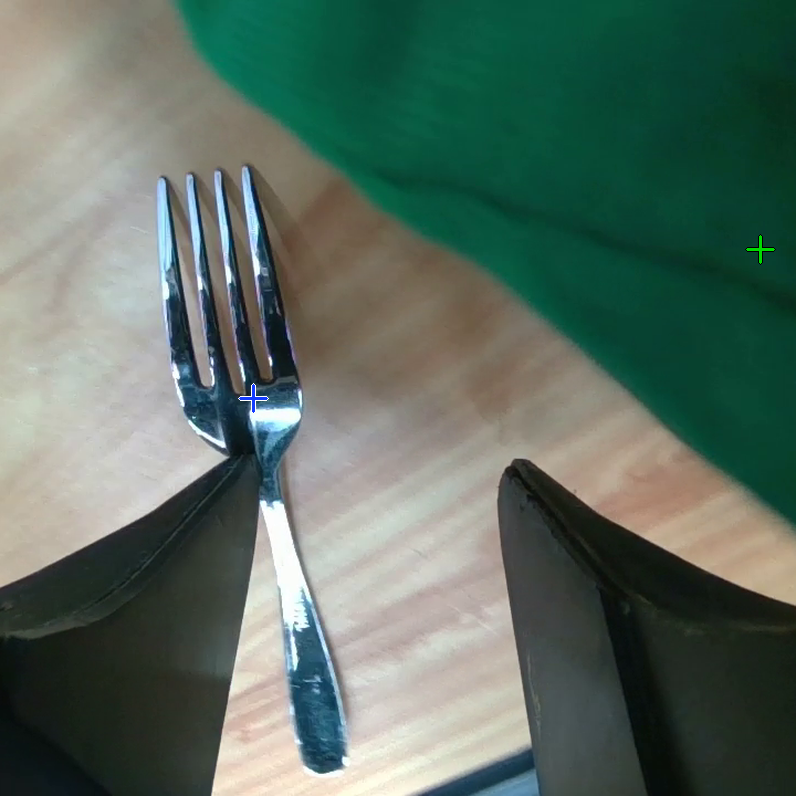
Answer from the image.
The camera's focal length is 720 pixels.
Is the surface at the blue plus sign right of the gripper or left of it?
Left.

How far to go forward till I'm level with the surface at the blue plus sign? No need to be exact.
1 cm.

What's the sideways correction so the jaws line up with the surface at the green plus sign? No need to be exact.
Right: 7 cm.

